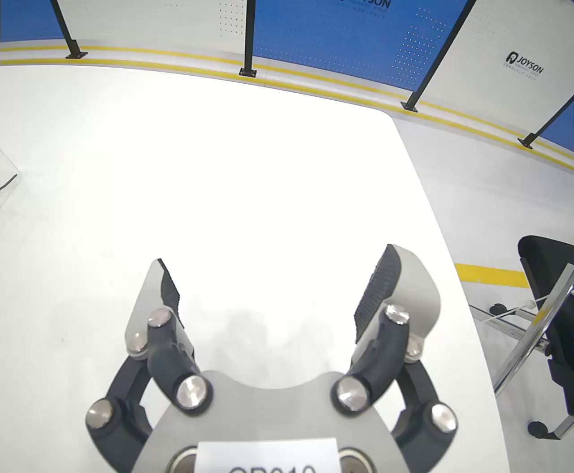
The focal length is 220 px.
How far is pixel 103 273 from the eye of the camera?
0.191 metres

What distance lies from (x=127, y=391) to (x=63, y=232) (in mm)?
218

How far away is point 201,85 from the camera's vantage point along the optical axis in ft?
1.273

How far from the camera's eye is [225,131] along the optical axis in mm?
325

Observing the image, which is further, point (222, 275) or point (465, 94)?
point (465, 94)

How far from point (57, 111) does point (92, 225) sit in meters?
0.244

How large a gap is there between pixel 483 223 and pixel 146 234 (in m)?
1.835

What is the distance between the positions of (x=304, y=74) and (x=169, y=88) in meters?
1.934

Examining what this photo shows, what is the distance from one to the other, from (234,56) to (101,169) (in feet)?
6.972

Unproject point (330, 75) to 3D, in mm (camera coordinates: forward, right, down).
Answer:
(1847, 441, -1412)

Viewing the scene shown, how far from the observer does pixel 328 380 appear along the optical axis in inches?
2.47

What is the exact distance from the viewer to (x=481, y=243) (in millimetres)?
1245

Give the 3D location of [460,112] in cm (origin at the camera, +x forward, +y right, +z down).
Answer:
(196.9, 176.9, -120.1)

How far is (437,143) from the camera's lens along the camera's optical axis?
1725 millimetres

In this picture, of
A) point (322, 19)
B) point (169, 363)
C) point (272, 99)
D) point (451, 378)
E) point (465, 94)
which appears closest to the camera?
point (169, 363)

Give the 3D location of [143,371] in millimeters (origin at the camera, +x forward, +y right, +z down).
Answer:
(77, -50, 50)

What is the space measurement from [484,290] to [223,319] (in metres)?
1.482

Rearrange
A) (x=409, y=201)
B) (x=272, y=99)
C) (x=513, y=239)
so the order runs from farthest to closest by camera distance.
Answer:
(x=513, y=239)
(x=272, y=99)
(x=409, y=201)

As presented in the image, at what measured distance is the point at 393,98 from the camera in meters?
1.978

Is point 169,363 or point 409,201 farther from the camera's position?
point 409,201

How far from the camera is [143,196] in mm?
241

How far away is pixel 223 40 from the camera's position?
1679 mm

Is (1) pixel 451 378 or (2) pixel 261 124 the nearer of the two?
(1) pixel 451 378
